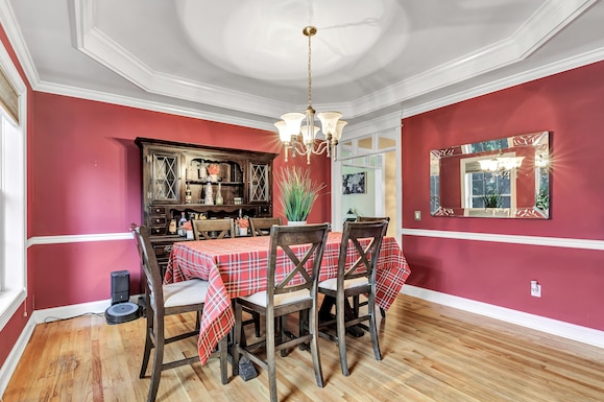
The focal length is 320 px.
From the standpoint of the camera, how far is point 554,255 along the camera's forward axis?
298cm

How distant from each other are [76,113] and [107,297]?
6.69 ft

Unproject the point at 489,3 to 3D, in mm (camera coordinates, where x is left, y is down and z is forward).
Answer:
(-1394, -1464, 2430)

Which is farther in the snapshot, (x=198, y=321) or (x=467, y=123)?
(x=467, y=123)

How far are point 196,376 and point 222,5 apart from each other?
8.77ft

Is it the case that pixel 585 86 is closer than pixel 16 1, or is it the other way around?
pixel 16 1

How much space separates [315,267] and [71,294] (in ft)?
9.50

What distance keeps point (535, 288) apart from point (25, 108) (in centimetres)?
498

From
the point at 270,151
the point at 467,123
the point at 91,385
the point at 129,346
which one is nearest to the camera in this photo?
the point at 91,385

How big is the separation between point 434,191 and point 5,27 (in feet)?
13.7

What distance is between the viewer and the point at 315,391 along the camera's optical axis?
6.51ft

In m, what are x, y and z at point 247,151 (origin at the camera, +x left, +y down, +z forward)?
(0.73, -0.65, 4.28)

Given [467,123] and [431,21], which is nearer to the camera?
[431,21]

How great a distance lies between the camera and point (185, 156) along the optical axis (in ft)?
12.5

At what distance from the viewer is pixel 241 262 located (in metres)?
2.04

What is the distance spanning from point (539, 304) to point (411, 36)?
2.77 metres

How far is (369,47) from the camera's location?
9.96ft

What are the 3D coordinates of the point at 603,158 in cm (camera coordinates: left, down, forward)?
(-253, -36, 273)

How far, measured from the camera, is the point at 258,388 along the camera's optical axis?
2014 mm

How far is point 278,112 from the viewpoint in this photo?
4580mm

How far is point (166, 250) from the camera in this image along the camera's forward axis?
3.50 meters

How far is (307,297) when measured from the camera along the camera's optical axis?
6.92ft

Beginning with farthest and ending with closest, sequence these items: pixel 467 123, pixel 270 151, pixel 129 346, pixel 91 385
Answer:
pixel 270 151 > pixel 467 123 > pixel 129 346 > pixel 91 385
